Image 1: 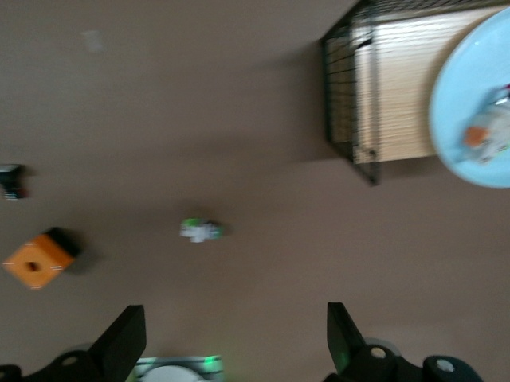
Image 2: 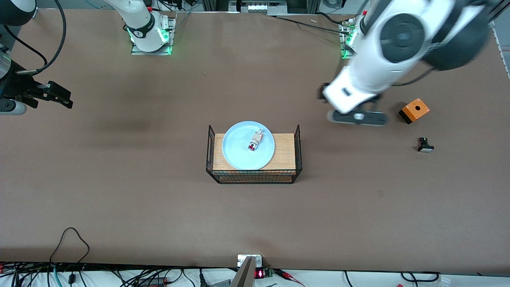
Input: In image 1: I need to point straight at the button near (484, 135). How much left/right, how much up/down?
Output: 252 millimetres right, 111 millimetres up
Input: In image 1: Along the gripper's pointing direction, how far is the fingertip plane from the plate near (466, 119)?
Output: 183 millimetres
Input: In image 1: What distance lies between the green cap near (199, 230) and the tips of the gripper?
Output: 386 millimetres
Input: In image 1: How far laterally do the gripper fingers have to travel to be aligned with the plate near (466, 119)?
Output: 239 millimetres right
